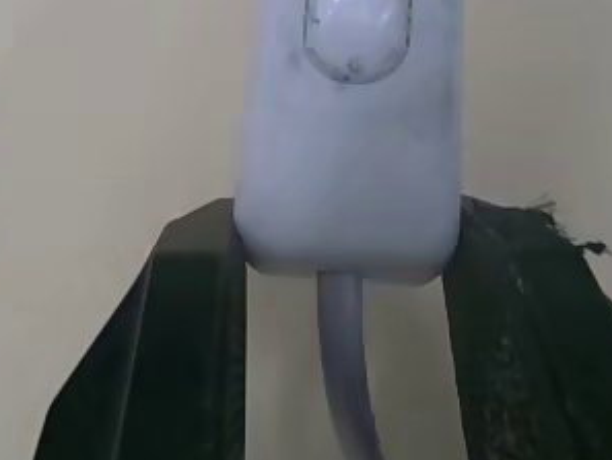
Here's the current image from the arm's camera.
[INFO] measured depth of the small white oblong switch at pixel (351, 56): 84 mm
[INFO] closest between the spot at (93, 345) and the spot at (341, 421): The spot at (93, 345)
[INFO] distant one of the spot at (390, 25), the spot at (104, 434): The spot at (390, 25)
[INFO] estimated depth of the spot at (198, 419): 65 mm
